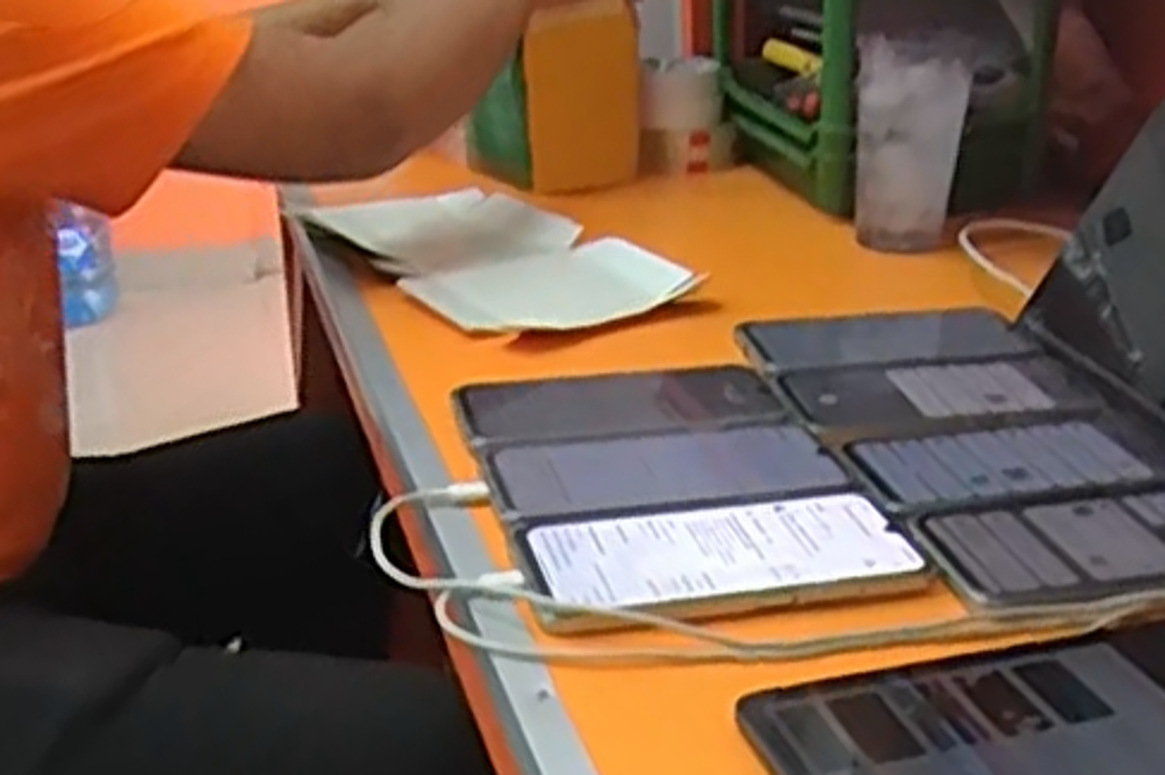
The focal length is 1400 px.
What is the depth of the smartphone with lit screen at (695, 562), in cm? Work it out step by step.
Edges: (525, 581), (910, 541)
Physical size parallel to the image plane ≈ 16.5 cm
Size in pixels = √((910 - 525)² + (581 - 541)²) = 387 px
Depth = focal length · physical size / size in pixels = 1400 · 16.5 / 387 = 59.7 cm
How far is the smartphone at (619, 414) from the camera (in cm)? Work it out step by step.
Edges: (459, 420), (771, 386)
Physical size parallel to the image plane ≈ 16.4 cm
Size in pixels = √((771 - 459)² + (420 - 386)²) = 314 px
Depth = focal length · physical size / size in pixels = 1400 · 16.4 / 314 = 73.1 cm
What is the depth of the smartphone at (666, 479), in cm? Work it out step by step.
Edges: (490, 486), (831, 457)
Physical size parallel to the image plane ≈ 16.3 cm
Size in pixels = √((831 - 490)² + (486 - 457)²) = 342 px
Depth = focal length · physical size / size in pixels = 1400 · 16.3 / 342 = 66.7 cm
